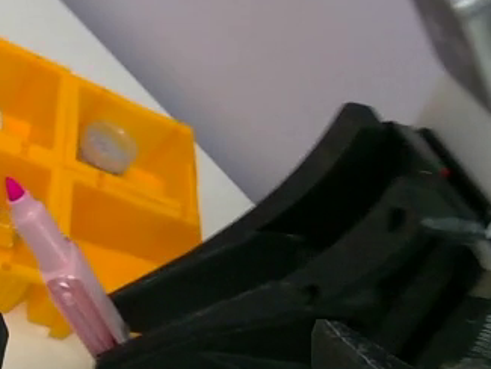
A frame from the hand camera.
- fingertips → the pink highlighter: 4.8 centimeters
